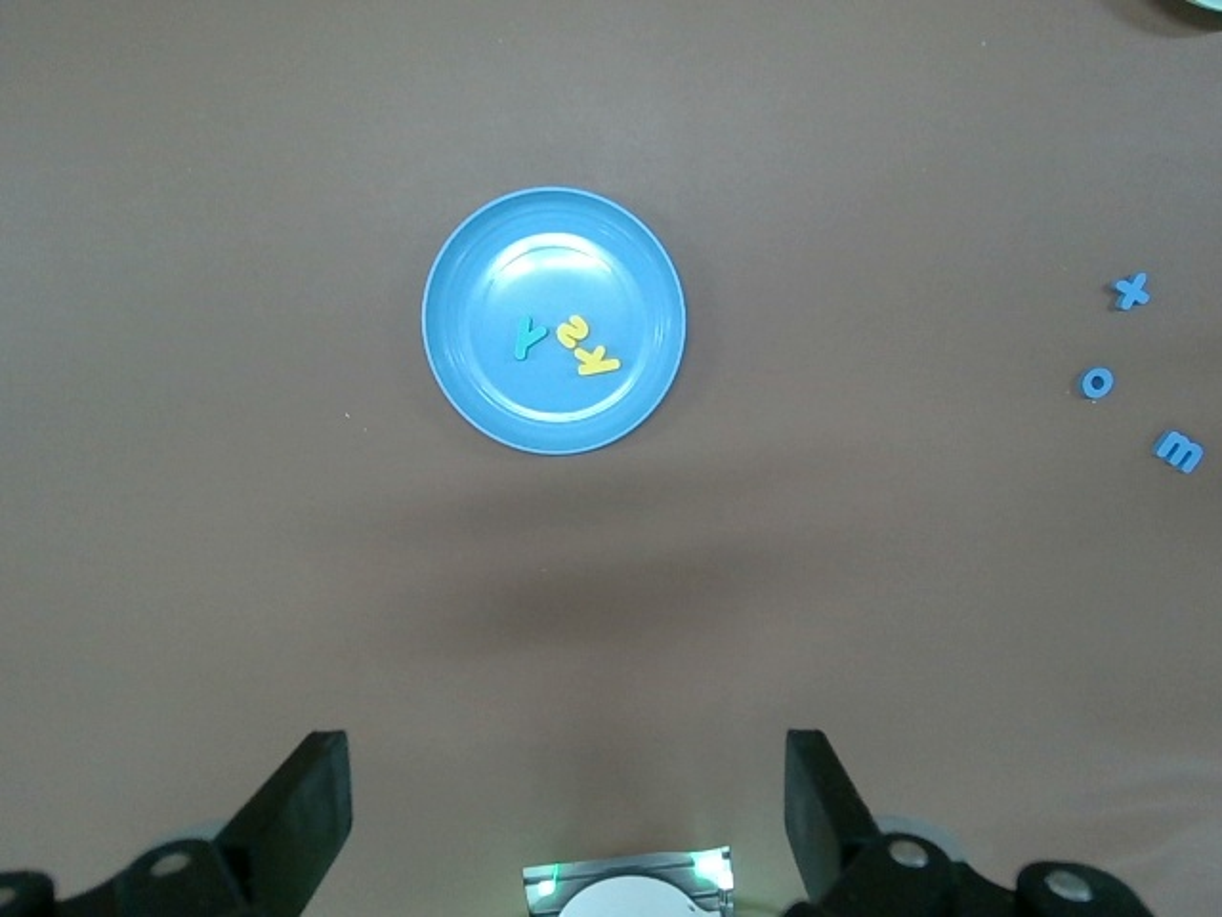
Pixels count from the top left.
The blue plate has a width of 20 centimeters.
In camera coordinates, the blue plate has a depth of 57 centimeters.
